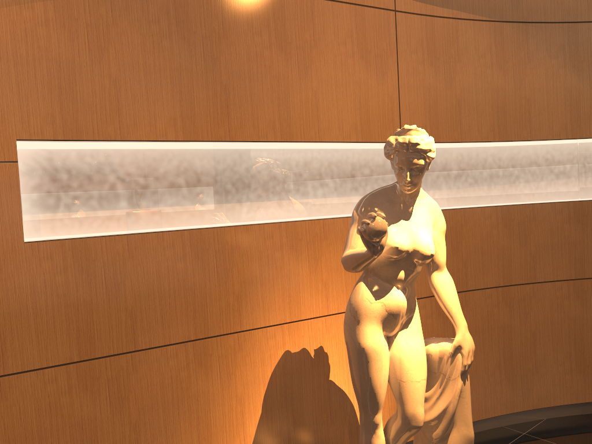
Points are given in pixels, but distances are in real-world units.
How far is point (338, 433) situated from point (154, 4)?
7.63 feet

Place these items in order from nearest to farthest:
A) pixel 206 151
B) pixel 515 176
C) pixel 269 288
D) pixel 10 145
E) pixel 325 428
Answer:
pixel 10 145 → pixel 206 151 → pixel 269 288 → pixel 325 428 → pixel 515 176

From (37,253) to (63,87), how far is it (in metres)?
0.68

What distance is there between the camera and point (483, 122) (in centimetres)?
319

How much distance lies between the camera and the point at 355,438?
9.26ft

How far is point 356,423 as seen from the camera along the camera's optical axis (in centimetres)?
283

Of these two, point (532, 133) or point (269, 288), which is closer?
point (269, 288)

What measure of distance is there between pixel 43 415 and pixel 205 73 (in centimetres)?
162

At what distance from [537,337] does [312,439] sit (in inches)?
65.7

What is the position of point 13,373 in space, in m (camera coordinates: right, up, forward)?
(-1.12, -0.60, 2.02)

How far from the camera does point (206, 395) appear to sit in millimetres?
2406

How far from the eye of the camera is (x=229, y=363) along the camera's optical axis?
8.07ft

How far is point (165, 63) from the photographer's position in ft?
7.52

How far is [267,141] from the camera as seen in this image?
2.54 meters

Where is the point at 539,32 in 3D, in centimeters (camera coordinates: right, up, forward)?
(155, 121, 327)

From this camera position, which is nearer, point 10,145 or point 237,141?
point 10,145

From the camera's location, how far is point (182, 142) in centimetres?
234

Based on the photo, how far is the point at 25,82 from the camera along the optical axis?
203cm

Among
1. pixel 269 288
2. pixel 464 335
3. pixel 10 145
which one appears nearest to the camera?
pixel 10 145

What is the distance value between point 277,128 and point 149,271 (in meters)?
0.93

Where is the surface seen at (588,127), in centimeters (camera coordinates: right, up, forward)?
(191, 62, 334)

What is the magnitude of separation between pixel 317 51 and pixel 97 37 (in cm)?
108

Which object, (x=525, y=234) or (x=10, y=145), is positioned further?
(x=525, y=234)
